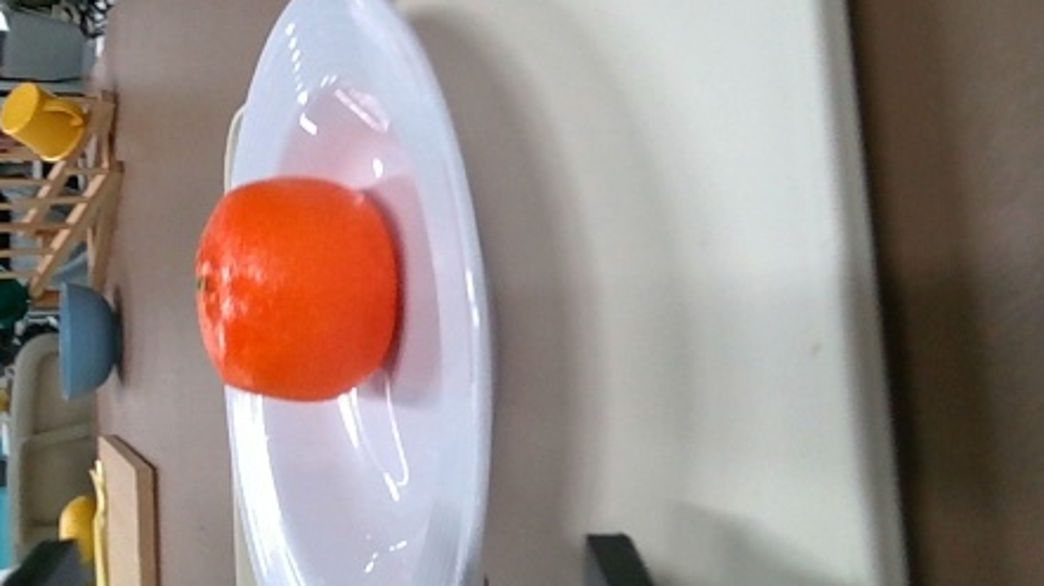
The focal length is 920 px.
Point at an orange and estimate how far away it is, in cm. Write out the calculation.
Position in the image: (298, 277)
Edges: (297, 178), (297, 400)
Size in pixels = 400 − 178 = 222 px
Real size ≈ 6.9 cm
Depth = focal length × real size ÷ size in pixels = 920 × 6.9 ÷ 222 = 28.6 cm
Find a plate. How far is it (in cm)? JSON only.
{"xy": [360, 487], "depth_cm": 31.7}
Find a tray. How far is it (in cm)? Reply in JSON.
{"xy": [622, 5], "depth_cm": 19.6}
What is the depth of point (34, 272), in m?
1.16
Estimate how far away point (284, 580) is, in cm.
33.8
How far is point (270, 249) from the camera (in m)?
0.27
